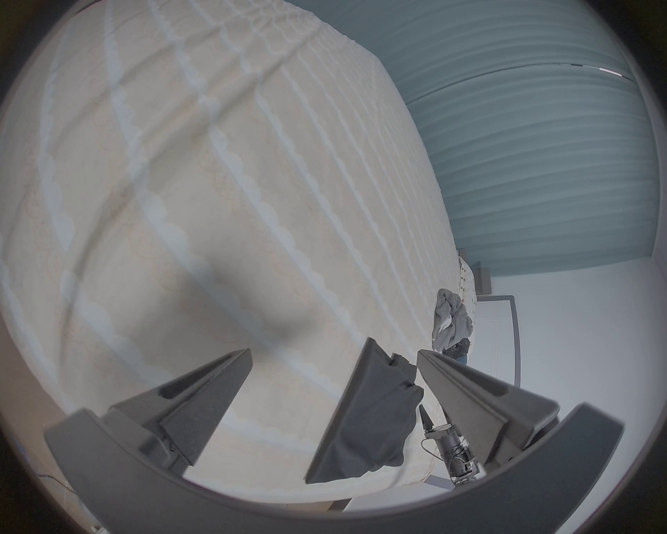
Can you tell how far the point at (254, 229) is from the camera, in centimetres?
14.9
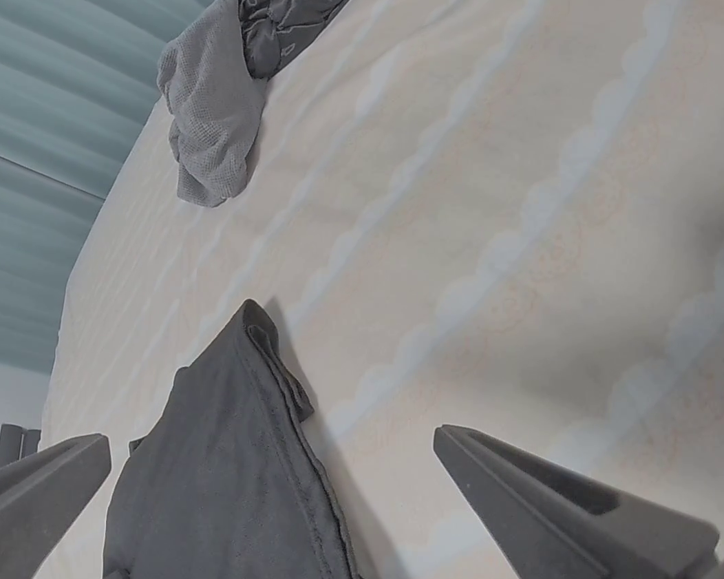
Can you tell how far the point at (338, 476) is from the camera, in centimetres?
17.4
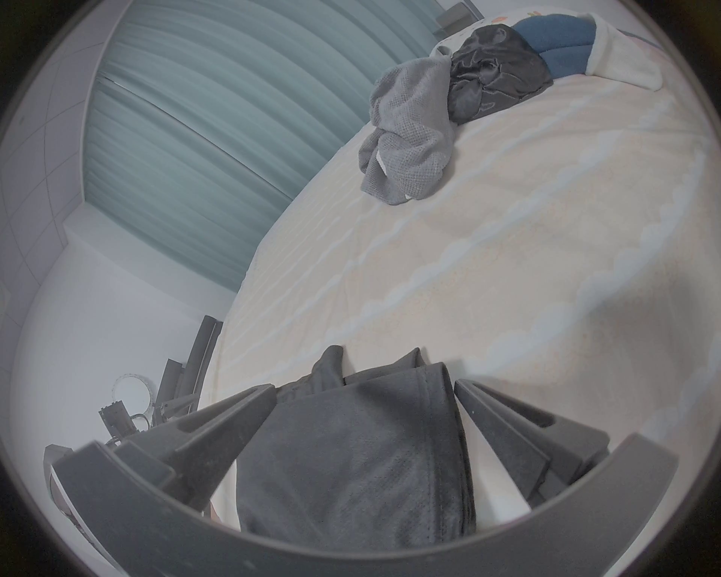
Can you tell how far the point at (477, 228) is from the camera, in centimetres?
13.0
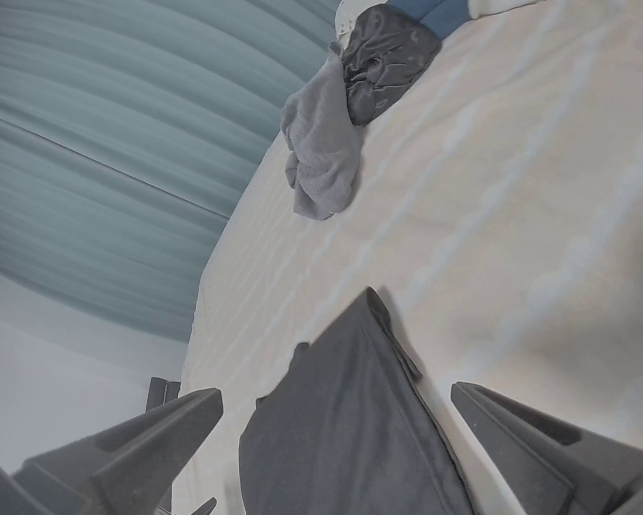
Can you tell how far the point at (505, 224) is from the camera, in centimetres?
14.4
